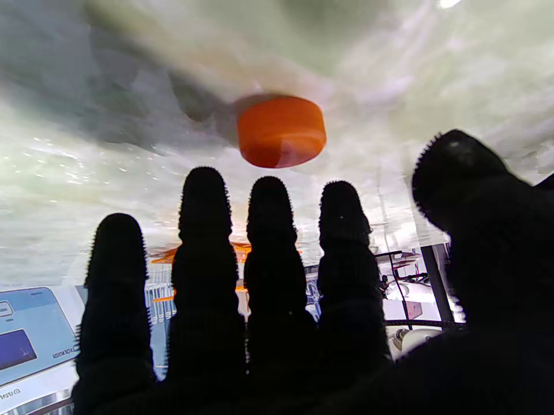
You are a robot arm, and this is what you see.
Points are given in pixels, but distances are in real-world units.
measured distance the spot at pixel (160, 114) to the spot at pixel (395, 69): 81mm
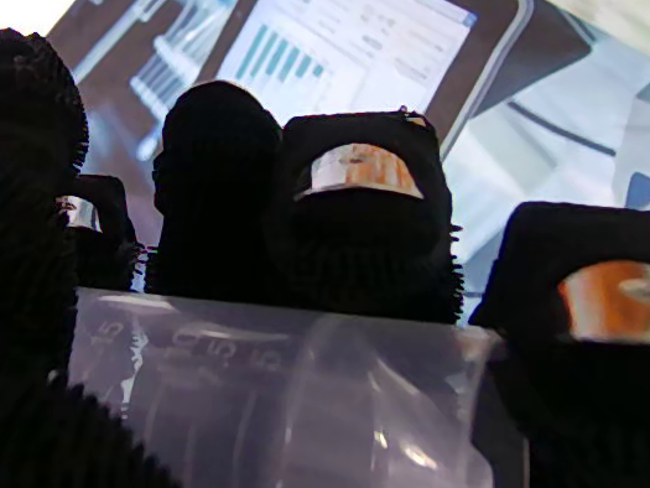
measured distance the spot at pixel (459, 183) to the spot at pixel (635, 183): 149mm
